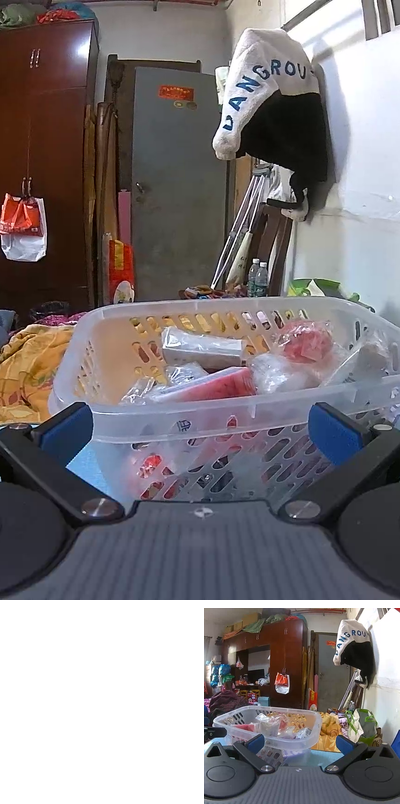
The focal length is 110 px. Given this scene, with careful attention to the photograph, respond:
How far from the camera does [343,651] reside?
985 millimetres

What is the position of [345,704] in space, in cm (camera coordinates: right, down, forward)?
(70.2, -2.3, 172.2)

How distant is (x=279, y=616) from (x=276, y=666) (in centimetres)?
136.6

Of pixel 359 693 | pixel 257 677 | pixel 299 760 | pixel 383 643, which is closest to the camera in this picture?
pixel 299 760

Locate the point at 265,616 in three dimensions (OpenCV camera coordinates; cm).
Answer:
(-97.6, -242.4, 218.2)

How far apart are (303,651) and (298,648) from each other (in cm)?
13.7

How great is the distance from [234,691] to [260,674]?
2.870ft

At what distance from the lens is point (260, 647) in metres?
2.49

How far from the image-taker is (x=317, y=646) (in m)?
2.43

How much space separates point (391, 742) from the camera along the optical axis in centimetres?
58.8

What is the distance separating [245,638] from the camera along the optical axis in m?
2.39

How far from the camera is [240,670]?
9.373ft

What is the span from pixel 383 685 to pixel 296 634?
210.4 cm

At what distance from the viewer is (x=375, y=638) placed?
0.85m

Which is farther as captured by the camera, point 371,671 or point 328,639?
point 328,639

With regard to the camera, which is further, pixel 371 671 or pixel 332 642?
pixel 332 642

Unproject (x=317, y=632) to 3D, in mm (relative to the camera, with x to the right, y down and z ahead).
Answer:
(394, -1895, 2459)

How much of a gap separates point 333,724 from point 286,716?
772 millimetres

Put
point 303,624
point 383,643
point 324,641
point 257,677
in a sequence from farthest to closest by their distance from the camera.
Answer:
point 257,677, point 324,641, point 303,624, point 383,643

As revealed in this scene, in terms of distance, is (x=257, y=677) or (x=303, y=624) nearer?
(x=303, y=624)

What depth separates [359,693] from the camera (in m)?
1.42

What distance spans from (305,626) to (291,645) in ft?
2.34

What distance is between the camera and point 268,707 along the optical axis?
0.38m
